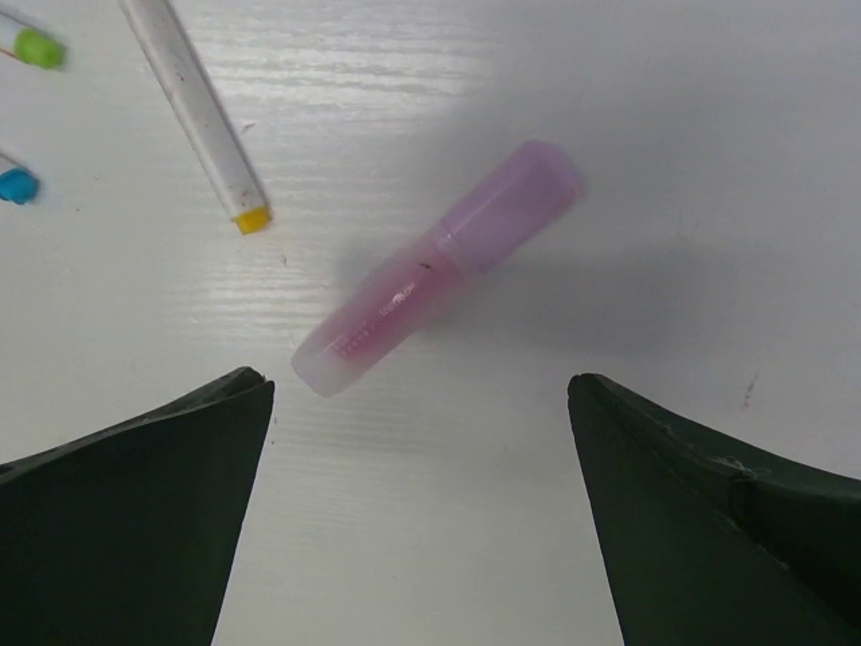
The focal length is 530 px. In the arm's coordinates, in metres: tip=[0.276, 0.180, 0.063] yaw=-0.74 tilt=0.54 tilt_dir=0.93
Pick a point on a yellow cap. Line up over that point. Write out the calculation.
Yellow cap: at (252, 221)
Spot straight below the gripper: (428, 326)
Offset right in the image ≈ -0.060 m
Offset up in the image ≈ 0.039 m
Image right, in the arm's axes = (cos(yaw), sin(yaw)) = (cos(-0.74), sin(-0.74)) = (0.738, -0.674)
Image up, in the arm's axes = (-sin(yaw), cos(yaw)) = (0.674, 0.738)
Move = offset right * image right + offset up * image up = -0.060 * (0.738, -0.674) + 0.039 * (0.674, 0.738) = (-0.018, 0.069) m
New position = tip + move = (0.276, 0.180) + (-0.018, 0.069) = (0.258, 0.249) m
Distance to move = sqrt((-0.018)^2 + 0.069^2) = 0.071 m
Lined up already (within 0.02 m)? 0.071 >= 0.02, so no
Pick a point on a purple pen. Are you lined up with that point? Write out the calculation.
Purple pen: at (533, 187)
Spot straight below the gripper: (428, 326)
Offset right in the image ≈ 0.034 m
Offset up in the image ≈ 0.052 m
Image right, in the arm's axes = (cos(yaw), sin(yaw)) = (cos(-0.74), sin(-0.74)) = (0.738, -0.674)
Image up, in the arm's axes = (-sin(yaw), cos(yaw)) = (0.674, 0.738)
Move = offset right * image right + offset up * image up = 0.034 * (0.738, -0.674) + 0.052 * (0.674, 0.738) = (0.060, 0.015) m
New position = tip + move = (0.276, 0.180) + (0.060, 0.015) = (0.336, 0.195) m
Distance to move = sqrt(0.060^2 + 0.015^2) = 0.062 m
Lined up (within 0.02 m)? 0.062 >= 0.02, so no
